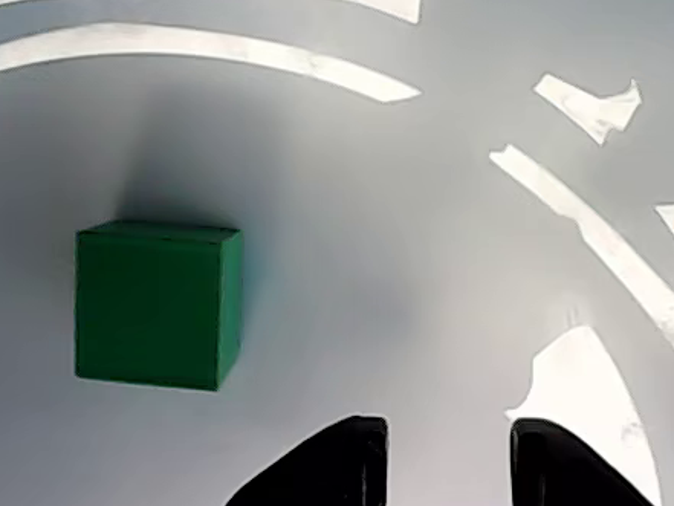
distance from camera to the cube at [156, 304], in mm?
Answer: 114
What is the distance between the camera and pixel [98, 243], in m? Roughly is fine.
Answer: 0.11
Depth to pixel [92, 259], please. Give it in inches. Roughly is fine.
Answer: 4
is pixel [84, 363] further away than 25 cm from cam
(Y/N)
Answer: N
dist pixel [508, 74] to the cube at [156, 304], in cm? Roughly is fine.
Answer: 7
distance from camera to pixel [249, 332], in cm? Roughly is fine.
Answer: 13
